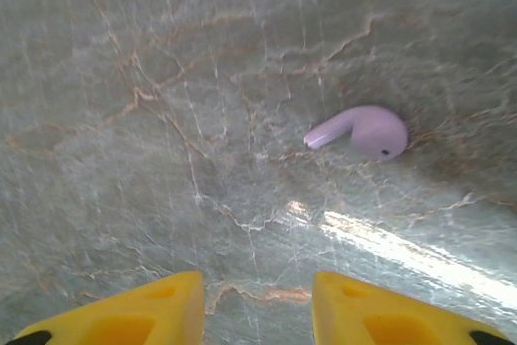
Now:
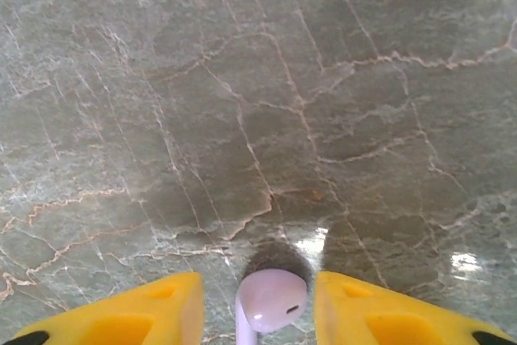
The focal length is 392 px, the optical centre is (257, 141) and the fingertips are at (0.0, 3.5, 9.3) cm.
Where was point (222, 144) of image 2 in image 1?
out of view
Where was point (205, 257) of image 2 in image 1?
[302, 77]
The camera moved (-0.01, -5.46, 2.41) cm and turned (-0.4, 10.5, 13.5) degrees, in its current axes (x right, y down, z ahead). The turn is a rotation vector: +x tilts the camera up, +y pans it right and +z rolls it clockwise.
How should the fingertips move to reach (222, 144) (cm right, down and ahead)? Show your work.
Same point in image 1: out of view, so can't triangulate
Depth ≈ 9.4 cm
Right of the camera = (x − centre x) × depth ÷ focal length = (222 − 257) × 9.4 ÷ 392 = -0.8 cm
Down from the camera = (y − centre y) × depth ÷ focal length = (144 − 141) × 9.4 ÷ 392 = 0.1 cm
From the fingertips = (right, down, depth) − fingertips = (-0.8, 0.1, 9.4) − (0.0, 3.5, 9.3) = (-0.8, -3.4, 0.1) cm
If I closed now, would that point be between the fingertips? no
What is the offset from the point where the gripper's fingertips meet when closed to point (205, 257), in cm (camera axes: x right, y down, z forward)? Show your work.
Same point in image 1: (302, 77)
Lens distortion: small
With the camera's turn undone = (302, 77) rotated by (0.4, -10.5, -13.5) degrees = (214, 74)
Shift in y = 74 − 257 = -183 px
Pixels from centre = 74 − 141 = -67 px
Depth = (focal length × move down − pixels from centre × move ahead) ÷ shift = (392 × (-5.46) − (-67) × 2.41) ÷ (-183) = (-2140.32 − (-161.47)) ÷ (-183) = -1978.85 ÷ (-183) = 10.8 cm
Right of the camera = (x − centre x) × depth ÷ focal length = (205 − 257) × 10.8 ÷ 392 = -1.4 cm
Down from the camera = (y − centre y) × depth ÷ focal length = (257 − 141) × 10.8 ÷ 392 = 3.2 cm
From the fingertips = (right, down, depth) − fingertips = (-1.4, 3.2, 10.8) − (0.0, 3.5, 9.3) = (-1.4, -0.3, 1.5) cm
If I closed now, would that point be between the fingertips? maybe
